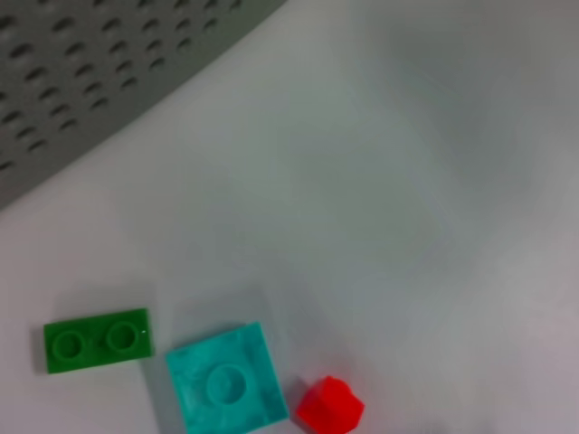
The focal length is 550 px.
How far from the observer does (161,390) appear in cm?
18.1

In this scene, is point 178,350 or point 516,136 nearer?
point 178,350

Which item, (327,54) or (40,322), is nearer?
(40,322)

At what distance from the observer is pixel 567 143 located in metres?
0.22

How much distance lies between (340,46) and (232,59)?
41 mm

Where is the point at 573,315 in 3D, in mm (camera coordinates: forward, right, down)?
(205, 107, 35)

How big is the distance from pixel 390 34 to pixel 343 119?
0.04m

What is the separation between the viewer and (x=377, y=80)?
209mm

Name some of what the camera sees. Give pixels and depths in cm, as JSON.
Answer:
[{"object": "red block", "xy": [330, 405], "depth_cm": 17.5}, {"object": "teal block", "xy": [227, 381], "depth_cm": 17.7}, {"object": "green block", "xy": [98, 340], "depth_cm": 17.3}]

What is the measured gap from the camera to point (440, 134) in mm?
209

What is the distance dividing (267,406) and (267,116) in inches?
3.95

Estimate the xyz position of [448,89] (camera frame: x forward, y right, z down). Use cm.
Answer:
(21.2, 6.3, -5.0)

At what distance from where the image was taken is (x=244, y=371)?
0.583 feet

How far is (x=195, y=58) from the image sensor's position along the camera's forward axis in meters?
0.18

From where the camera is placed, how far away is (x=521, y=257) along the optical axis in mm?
206

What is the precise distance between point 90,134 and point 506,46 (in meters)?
0.16

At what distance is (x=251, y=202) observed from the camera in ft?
0.64
